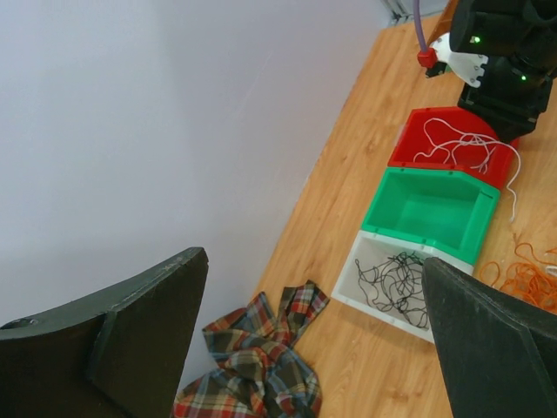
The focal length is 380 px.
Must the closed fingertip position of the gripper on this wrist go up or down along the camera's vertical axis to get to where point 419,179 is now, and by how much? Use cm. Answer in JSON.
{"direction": "up", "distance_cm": 6.8}

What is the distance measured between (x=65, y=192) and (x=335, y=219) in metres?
0.484

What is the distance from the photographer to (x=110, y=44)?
63.6cm

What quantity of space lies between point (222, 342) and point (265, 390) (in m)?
0.164

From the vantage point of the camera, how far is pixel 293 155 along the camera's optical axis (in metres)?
0.878

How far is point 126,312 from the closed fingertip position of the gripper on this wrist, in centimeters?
7.6

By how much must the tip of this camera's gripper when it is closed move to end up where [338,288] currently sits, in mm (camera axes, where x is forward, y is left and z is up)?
(446, -84, -107)

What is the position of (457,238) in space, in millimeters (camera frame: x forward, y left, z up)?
(564, -281, -46)

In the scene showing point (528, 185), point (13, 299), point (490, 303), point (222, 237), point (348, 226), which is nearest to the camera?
point (490, 303)

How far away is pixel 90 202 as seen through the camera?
0.653m

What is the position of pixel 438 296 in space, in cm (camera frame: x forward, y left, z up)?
(12.1, -5.4, -2.9)

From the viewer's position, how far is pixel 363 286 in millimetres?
607

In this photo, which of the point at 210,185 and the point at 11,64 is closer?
the point at 11,64

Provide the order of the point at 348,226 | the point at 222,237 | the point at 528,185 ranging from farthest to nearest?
the point at 222,237 > the point at 348,226 > the point at 528,185

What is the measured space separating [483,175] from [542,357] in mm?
533

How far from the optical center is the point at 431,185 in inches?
23.52

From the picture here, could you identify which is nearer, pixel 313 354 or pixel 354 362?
pixel 354 362

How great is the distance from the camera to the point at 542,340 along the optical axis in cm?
6.5

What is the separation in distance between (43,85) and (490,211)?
68.7cm

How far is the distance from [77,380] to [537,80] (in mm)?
482

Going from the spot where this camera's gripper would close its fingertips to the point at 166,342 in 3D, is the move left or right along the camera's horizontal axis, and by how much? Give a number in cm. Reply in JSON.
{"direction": "left", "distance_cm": 4.7}

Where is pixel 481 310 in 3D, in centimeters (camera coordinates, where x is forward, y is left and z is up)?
(8.9, -5.1, -2.6)

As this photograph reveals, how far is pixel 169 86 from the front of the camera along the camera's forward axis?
698 mm

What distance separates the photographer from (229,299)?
0.833 meters

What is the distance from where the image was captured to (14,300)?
2.006 ft

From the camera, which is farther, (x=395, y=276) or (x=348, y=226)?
(x=348, y=226)

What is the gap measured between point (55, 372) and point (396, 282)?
22.99 inches
